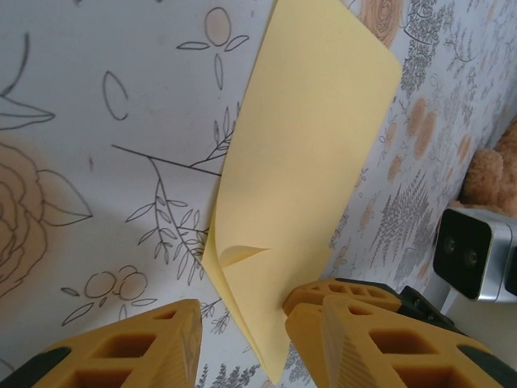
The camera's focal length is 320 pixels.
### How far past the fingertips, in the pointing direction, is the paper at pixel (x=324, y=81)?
2.6 inches

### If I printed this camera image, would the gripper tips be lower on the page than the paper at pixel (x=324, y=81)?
Yes

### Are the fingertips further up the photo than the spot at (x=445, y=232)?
No

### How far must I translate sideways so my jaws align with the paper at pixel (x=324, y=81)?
Right: 1.0 inches

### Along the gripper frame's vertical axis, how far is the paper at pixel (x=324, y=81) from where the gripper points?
Up: 2.3 inches

